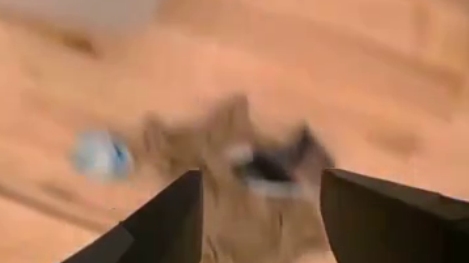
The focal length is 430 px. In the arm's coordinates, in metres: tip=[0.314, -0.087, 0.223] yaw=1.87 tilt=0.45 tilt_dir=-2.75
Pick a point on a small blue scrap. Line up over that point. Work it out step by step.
Small blue scrap: at (102, 157)
Going straight down, the gripper lands at: (249, 160)
Offset right in the picture ≈ -0.113 m
Offset up in the picture ≈ 0.003 m
Picture right, in the arm's axes = (cos(yaw), sin(yaw)) = (cos(1.87), sin(1.87)) = (-0.295, 0.956)
Picture up, in the arm's axes = (-sin(yaw), cos(yaw)) = (-0.956, -0.295)
Move = offset right × picture right + offset up × picture up = -0.113 × (-0.295, 0.956) + 0.003 × (-0.956, -0.295) = (0.030, -0.109) m
New position = tip + move = (0.314, -0.087) + (0.030, -0.109) = (0.344, -0.196) m
Length of the move = √(0.030² + (-0.109)²) = 0.113 m
Already lined up (within 0.02 m)? 0.113 ≥ 0.02, so no
